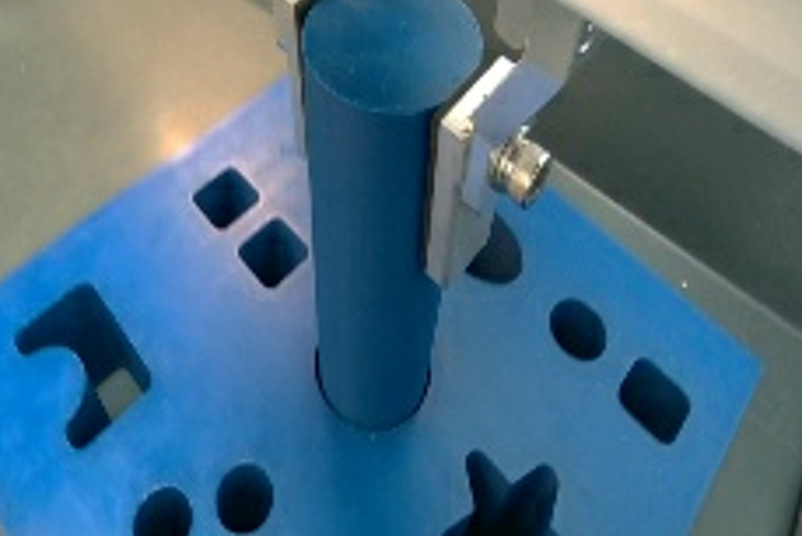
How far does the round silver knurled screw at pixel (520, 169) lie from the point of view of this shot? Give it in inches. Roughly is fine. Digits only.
4

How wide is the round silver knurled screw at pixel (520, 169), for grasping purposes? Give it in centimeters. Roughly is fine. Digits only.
1

